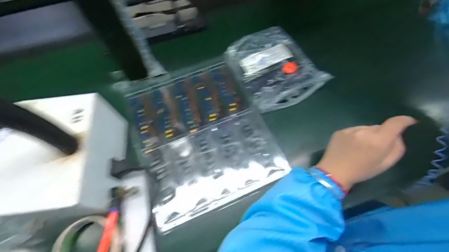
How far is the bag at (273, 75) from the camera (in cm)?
42.3
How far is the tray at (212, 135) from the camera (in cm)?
39.5
